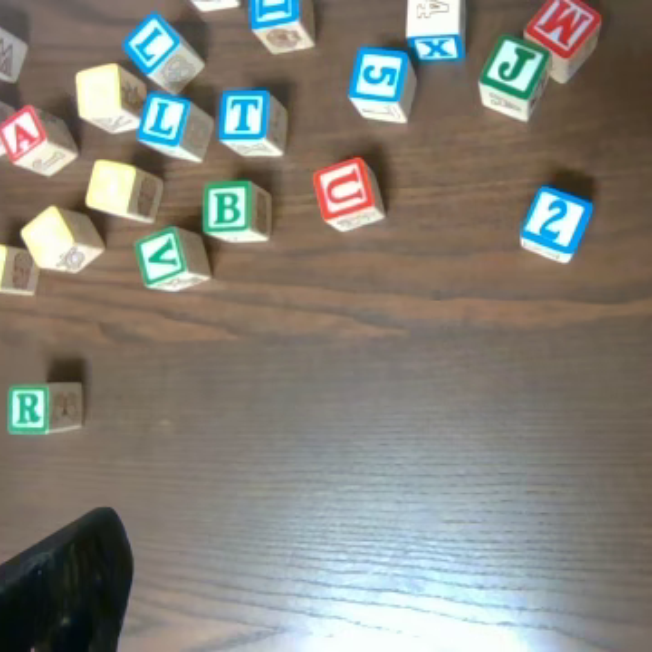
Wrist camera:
need width of the yellow cube @ [62, 241]
Round it.
Answer:
about 4 cm
Any idea how far the yellow block @ [115, 174] is from the red-framed cube @ [345, 182]? Round it.
Answer:
about 15 cm
Camera distance of the yellow block @ [115, 174]? Round it.
Answer:
about 36 cm
What is the depth value of the yellow cube @ [62, 241]? Round it.
Answer:
about 37 cm
